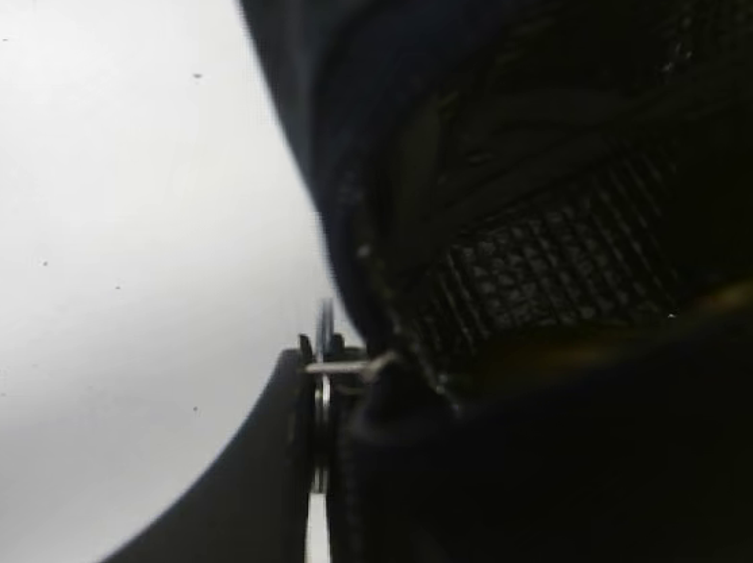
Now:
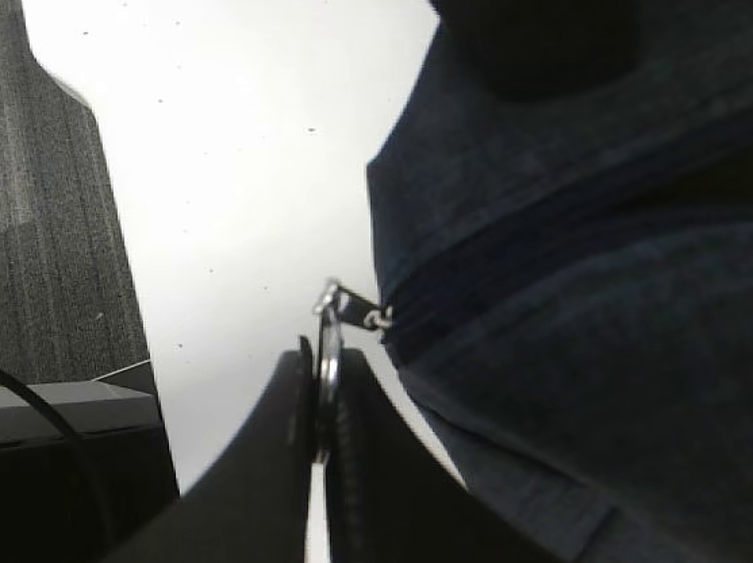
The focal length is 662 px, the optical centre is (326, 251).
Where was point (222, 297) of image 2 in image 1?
[60, 303]
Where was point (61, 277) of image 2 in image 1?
hidden
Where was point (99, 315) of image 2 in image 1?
hidden
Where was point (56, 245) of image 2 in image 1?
hidden
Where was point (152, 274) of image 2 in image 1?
out of view
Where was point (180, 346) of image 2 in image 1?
out of view
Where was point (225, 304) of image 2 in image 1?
[62, 312]
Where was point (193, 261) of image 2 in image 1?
[26, 253]
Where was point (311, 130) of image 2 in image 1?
[197, 78]
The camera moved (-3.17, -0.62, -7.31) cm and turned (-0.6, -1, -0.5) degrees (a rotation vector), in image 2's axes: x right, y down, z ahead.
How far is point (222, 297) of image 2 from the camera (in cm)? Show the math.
Same point in image 1: (60, 303)
Lens distortion: small
With the camera's turn undone = (60, 303) rotated by (0.6, 1, 0.5) degrees = (73, 293)
Shift in x = 73 − 222 = -149 px
Pixels from centre = 73 − 326 = -253 px
Depth = (focal length × move right − pixels from centre × move ahead) / shift = (662 × (-3.17) − (-253) × (-7.31)) / (-149) = (-2098.54 − 1849.43) / (-149) = -3947.97 / (-149) = 26.5 cm
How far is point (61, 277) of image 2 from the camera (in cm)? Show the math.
Same point in image 1: hidden, so can't triangulate
Depth by eye ≈ 121.8 cm
